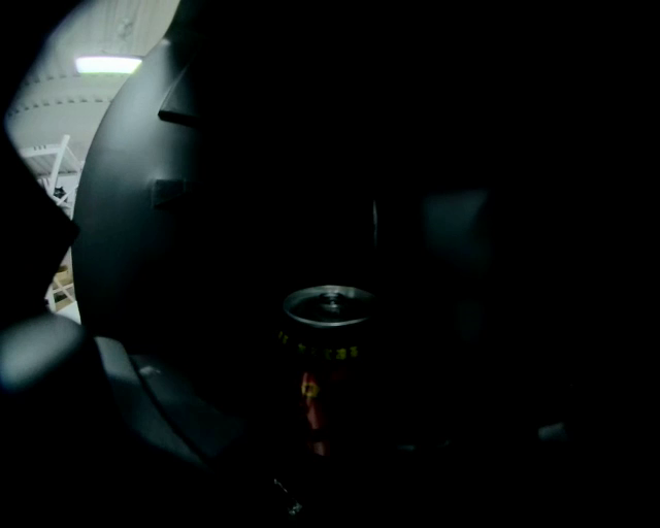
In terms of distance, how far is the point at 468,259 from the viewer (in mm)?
167

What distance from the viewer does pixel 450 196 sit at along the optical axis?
0.578ft

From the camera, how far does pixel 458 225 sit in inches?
6.80

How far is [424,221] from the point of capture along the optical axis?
202mm

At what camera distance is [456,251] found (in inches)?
6.99

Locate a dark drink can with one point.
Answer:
(328, 361)
